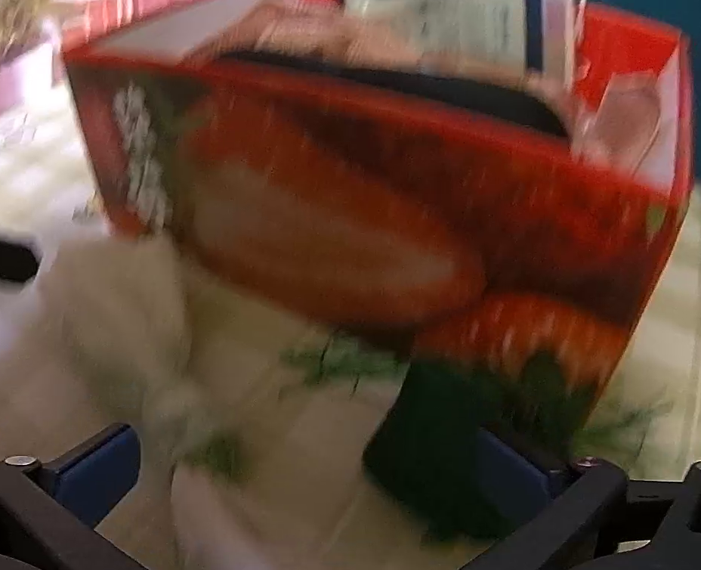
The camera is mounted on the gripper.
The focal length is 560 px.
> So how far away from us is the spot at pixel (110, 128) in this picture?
274 mm
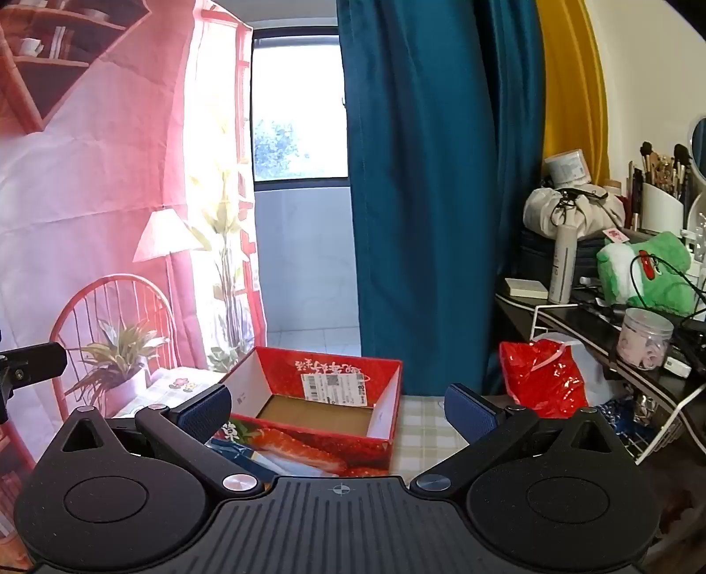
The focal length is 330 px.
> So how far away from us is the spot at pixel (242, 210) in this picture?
1119 mm
